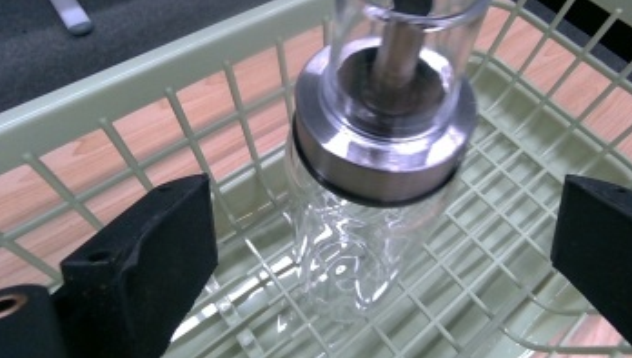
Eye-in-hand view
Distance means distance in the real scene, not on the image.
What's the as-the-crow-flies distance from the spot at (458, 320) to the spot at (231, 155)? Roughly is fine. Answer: 0.21 meters
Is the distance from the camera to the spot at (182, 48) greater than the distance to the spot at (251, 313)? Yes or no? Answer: no
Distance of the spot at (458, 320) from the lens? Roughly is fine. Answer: 0.25 meters
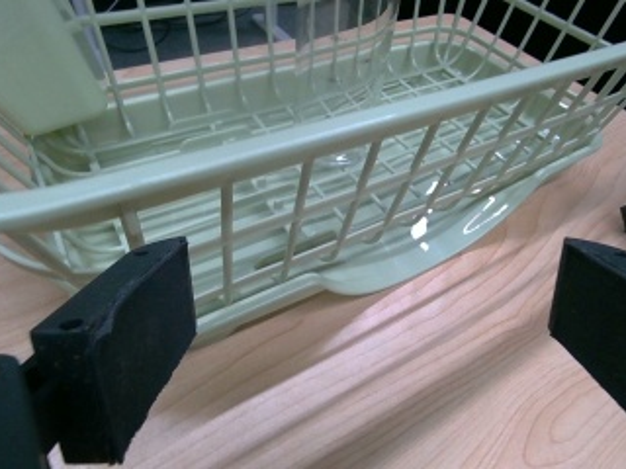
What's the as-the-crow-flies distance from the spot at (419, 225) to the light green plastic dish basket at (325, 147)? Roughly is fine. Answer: 0.19 meters
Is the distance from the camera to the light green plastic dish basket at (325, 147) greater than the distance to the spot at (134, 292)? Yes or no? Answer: yes
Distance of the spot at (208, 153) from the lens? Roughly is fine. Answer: 0.12 meters
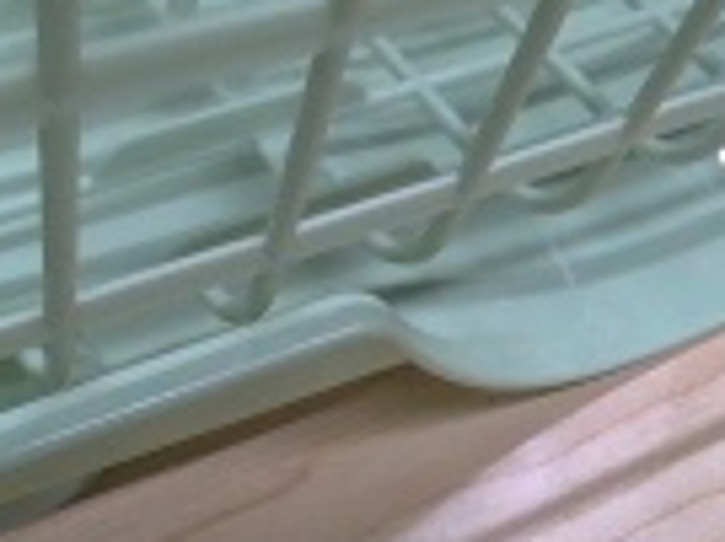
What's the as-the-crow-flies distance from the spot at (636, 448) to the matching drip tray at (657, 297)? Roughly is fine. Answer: 0.04 meters
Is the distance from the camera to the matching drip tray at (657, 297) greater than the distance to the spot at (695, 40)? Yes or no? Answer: yes
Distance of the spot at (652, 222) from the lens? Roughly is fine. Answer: 0.25 meters
